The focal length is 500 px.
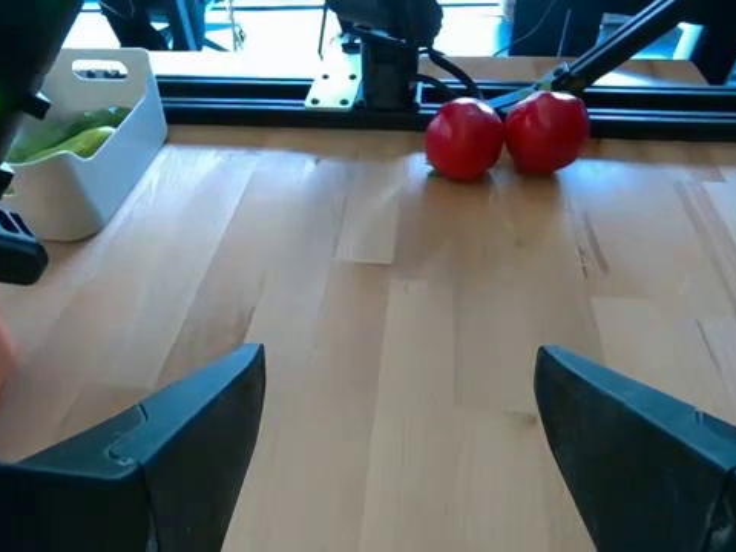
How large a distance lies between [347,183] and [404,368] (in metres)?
0.196

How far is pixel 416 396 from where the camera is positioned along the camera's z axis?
29.8 cm

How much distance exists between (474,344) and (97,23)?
133.50 inches

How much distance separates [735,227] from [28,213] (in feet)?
1.801

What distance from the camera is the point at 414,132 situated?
0.495 m

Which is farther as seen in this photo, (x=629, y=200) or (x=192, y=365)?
(x=629, y=200)

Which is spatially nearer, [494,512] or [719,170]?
[494,512]

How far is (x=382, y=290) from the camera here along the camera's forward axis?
1.164 ft

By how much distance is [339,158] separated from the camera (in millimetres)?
467

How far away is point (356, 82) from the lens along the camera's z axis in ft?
1.710

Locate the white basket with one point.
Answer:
[94, 138]

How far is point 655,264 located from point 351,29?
32.5 cm

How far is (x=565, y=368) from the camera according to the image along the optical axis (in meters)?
0.092

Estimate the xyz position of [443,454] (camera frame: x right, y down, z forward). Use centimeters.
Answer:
(4.2, 9.8, 27.3)

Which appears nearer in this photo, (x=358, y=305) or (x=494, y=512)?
(x=494, y=512)

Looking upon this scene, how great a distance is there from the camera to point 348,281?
0.362 metres

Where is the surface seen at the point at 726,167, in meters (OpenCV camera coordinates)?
(0.317, -0.096, 0.443)

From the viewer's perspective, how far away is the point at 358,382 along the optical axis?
0.305 meters
